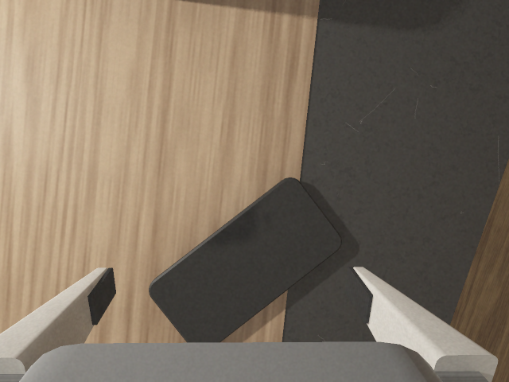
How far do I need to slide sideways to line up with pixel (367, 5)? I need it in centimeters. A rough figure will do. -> Right: 11 cm
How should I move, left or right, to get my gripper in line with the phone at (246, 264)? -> Right
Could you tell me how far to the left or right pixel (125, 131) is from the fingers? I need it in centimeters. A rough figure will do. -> Left: 9 cm
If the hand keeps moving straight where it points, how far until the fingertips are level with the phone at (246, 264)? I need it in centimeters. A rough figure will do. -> 10 cm
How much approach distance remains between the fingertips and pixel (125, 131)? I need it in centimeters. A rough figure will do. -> 14 cm
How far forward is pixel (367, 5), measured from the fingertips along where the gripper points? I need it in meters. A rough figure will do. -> 0.17 m
